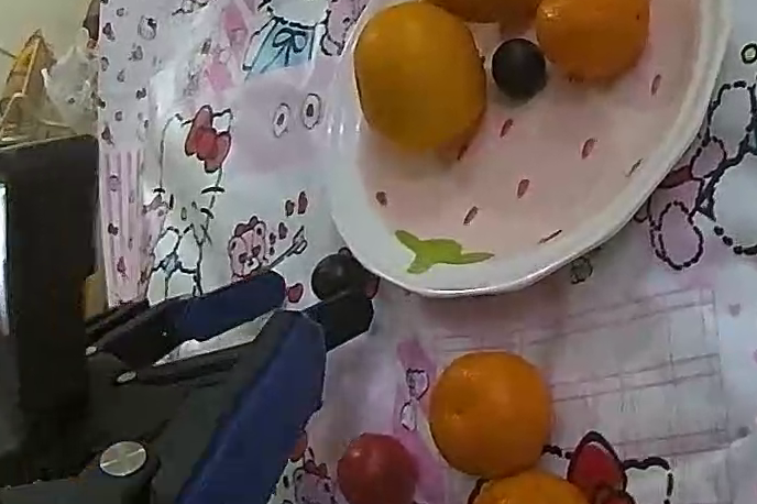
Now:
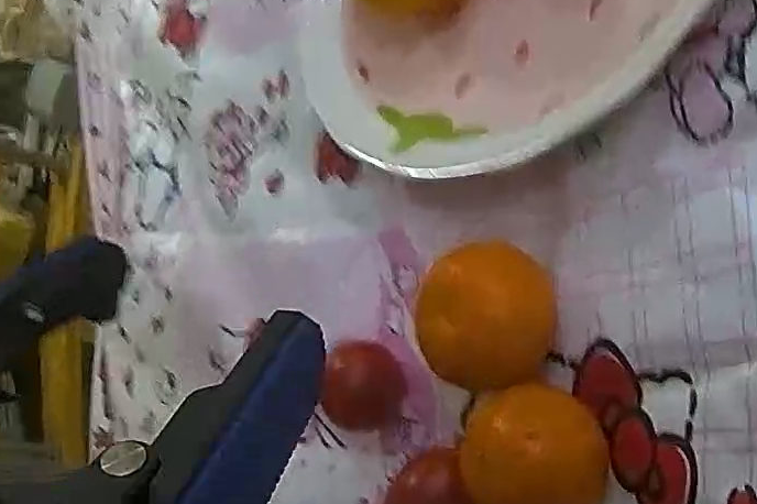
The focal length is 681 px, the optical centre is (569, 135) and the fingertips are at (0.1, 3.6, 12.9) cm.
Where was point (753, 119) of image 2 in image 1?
[720, 248]
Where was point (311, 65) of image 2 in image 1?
[335, 192]
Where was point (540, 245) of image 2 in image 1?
[539, 356]
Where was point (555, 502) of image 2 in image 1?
out of view
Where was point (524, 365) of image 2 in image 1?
[525, 456]
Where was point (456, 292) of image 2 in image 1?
[464, 389]
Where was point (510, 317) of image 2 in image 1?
[512, 411]
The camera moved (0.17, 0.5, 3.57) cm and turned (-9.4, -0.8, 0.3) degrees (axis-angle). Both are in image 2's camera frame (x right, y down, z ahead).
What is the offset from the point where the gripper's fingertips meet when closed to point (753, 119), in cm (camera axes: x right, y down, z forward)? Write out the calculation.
Same point in image 1: (720, 248)
Lens distortion: small
With the camera's turn undone = (720, 248) rotated by (9.4, 0.8, -0.3) degrees = (728, 135)
Disparity in x = 728 - 753 = -25 px
Pixels from centre = 728 - 569 = 159 px
Depth = (focal length · move right - pixels from centre · move ahead) / disparity = (681 · 0.17 - 159 · 3.57) / (-25) = (115.77 - 567.63) / (-25) = -451.86 / (-25) = 18.1 cm
Right of the camera = (x - centre x) · depth / focal length = (753 - 569) · 18.1 / 681 = 4.9 cm
Down from the camera = (y - centre y) · depth / focal length = (119 - 135) · 18.1 / 681 = -0.4 cm
From the fingertips = (right, down, depth) - fingertips = (4.9, -0.4, 18.1) - (0.1, 3.6, 12.9) = (4.8, -4.0, 5.2) cm
Would closing now pinch that exact spot? no
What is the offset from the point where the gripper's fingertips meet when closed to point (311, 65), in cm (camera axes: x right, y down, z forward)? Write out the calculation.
Same point in image 1: (335, 192)
Lens distortion: small
With the camera's turn undone = (335, 192) rotated by (9.4, 0.8, -0.3) degrees = (346, 81)
Disparity in x = 346 - 311 = 35 px
Pixels from centre = 346 - 569 = -223 px
Depth = (focal length · move right - pixels from centre · move ahead) / disparity = (681 · 0.17 - (-223) · 3.57) / 35 = (115.77 - (-796.11)) / 35 = 911.88 / 35 = 26.1 cm
Right of the camera ≈ -10.5 cm
Down from the camera ≈ -2.8 cm
From the fingertips = (right, down, depth) - fingertips = (-10.5, -2.8, 26.1) - (0.1, 3.6, 12.9) = (-10.6, -6.4, 13.2) cm
Would closing now pinch that exact spot? no
